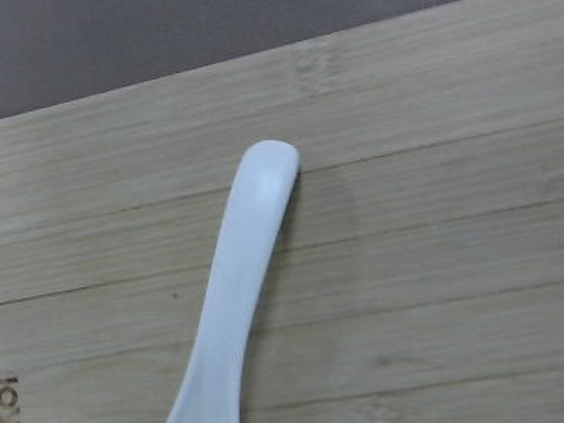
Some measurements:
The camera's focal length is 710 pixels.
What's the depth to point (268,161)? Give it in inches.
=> 7.5
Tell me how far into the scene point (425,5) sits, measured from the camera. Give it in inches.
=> 8.2
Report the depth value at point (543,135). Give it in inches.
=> 7.3
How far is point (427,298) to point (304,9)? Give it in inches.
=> 3.7
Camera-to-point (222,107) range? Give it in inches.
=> 7.9
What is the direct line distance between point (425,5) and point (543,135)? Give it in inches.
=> 2.1
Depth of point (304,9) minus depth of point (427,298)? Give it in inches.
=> 1.1
